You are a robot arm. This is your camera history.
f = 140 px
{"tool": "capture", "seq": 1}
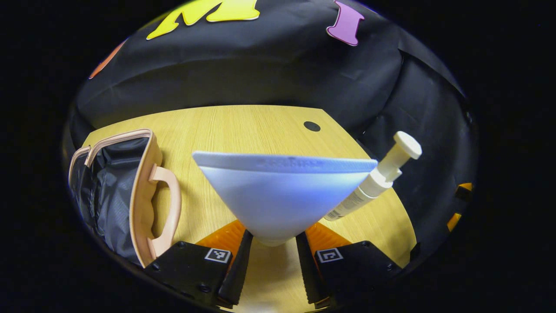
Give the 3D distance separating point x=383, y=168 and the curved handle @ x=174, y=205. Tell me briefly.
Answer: Just about 9.3 inches.
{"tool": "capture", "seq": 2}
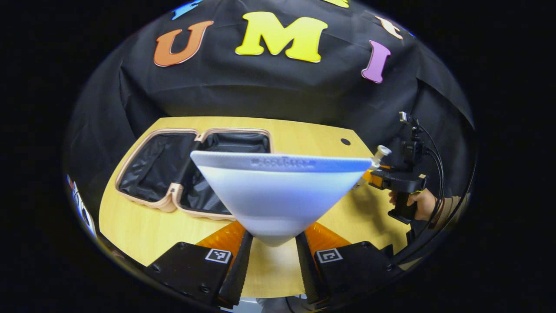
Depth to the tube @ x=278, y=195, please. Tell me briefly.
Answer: The tube @ x=278, y=195 sits about 2.2 inches away.
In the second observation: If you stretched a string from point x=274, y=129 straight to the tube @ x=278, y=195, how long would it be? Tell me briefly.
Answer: About 21.9 inches.
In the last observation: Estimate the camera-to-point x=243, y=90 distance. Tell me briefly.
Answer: Estimated at 20.2 inches.
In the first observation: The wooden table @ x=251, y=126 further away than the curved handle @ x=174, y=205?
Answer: yes
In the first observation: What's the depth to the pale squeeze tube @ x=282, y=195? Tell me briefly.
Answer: It's 2.2 inches away.
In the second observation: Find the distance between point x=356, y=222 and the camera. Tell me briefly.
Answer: I'd estimate 13.0 inches.
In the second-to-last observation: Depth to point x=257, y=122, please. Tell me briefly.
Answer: I'd estimate 14.2 inches.
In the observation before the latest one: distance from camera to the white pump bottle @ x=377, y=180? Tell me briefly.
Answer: Somewhere near 4.6 inches.
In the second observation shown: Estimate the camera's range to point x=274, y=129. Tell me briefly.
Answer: 23.2 inches from the camera.
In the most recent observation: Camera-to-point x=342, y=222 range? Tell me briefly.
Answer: 13.0 inches or so.
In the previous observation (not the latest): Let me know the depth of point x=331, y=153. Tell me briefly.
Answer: Looks like 13.3 inches.
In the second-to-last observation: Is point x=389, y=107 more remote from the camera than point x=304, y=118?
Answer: yes
